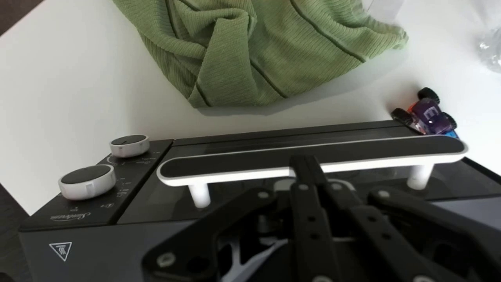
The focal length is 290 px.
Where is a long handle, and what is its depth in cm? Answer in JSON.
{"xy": [234, 164], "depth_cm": 19.1}
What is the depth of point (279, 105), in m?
0.385
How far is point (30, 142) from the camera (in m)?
0.404
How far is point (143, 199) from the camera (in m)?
0.234
